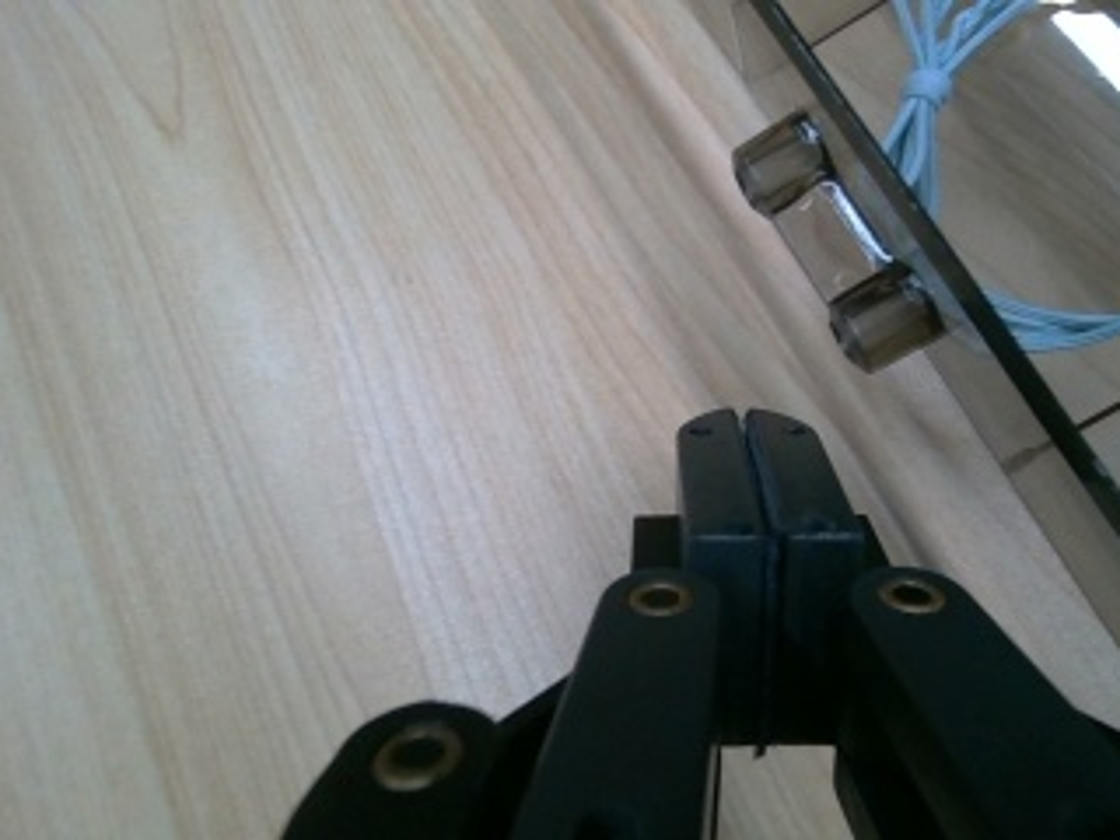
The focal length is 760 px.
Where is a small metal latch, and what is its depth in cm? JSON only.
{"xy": [883, 309], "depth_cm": 9.4}
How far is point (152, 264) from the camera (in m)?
0.145
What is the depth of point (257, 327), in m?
0.140
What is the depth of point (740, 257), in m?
0.138
